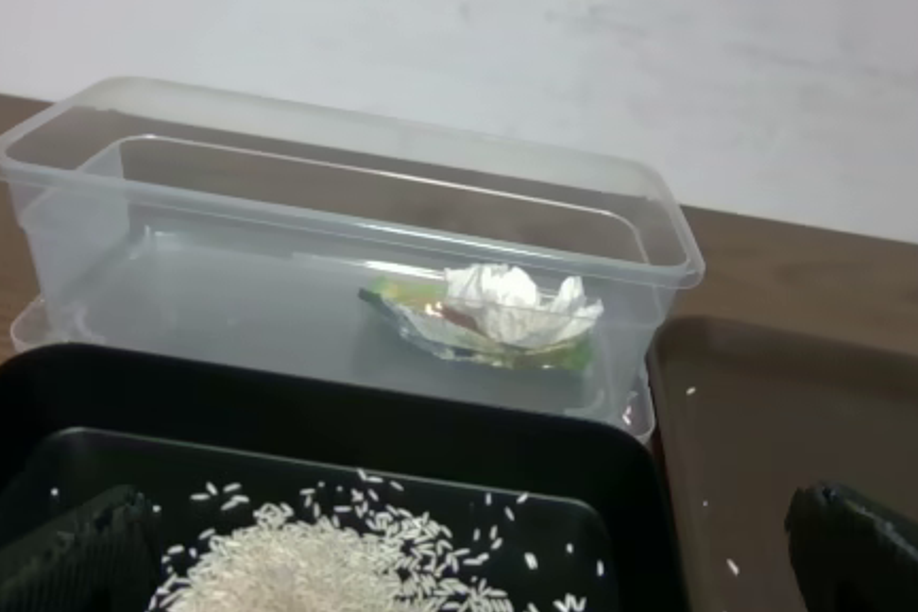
Identify whether the black tray at 90,417 is left or right of the gripper in the image.
left

Measured only along the gripper's pointing direction, how far away from the fingertips is the black tray at 90,417? (Unit: metres) Digits only.
0.172

